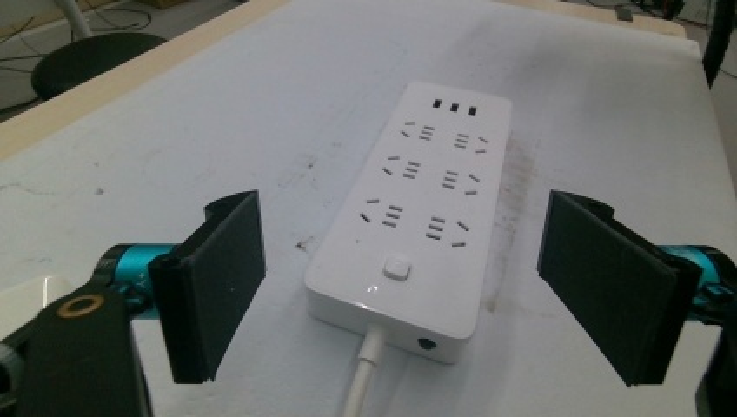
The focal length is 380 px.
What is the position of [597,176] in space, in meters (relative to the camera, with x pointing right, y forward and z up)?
(0.176, 0.289, 0.025)

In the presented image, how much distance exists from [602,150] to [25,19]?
102.10 inches

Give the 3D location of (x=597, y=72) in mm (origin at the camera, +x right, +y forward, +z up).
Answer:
(249, 408, 149)

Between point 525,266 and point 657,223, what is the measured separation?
110mm

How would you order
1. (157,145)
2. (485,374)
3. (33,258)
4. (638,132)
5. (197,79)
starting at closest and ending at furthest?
(485,374), (33,258), (157,145), (638,132), (197,79)

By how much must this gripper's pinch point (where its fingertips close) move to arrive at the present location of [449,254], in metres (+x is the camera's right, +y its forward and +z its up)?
(0.033, 0.085, -0.017)

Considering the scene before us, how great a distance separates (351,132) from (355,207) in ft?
0.387

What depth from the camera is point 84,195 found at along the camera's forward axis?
0.261m

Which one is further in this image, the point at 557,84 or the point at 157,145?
the point at 557,84

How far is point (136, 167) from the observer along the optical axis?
0.281 m

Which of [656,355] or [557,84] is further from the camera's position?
[557,84]

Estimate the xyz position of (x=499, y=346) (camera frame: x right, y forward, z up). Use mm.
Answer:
(68, 195, -72)

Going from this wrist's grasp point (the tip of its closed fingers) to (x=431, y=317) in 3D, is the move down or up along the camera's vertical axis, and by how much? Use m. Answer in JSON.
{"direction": "down", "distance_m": 0.042}

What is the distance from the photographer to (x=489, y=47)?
0.440 metres

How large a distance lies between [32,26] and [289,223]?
2516 mm

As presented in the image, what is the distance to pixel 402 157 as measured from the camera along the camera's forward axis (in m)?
0.252

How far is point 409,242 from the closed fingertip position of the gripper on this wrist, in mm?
91

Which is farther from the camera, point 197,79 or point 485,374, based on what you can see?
point 197,79

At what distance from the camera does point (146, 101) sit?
34.2 cm

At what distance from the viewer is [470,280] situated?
188mm

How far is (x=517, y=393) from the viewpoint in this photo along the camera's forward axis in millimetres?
179

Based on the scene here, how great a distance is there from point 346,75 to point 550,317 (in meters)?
0.290

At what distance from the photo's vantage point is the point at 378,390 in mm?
179

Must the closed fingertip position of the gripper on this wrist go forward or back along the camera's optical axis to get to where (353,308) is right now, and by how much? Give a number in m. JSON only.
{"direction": "forward", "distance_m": 0.066}

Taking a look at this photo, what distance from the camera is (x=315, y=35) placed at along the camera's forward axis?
44.7 cm

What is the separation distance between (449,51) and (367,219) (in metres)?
0.300

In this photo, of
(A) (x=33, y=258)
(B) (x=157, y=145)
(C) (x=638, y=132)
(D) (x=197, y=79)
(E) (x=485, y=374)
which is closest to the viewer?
(E) (x=485, y=374)
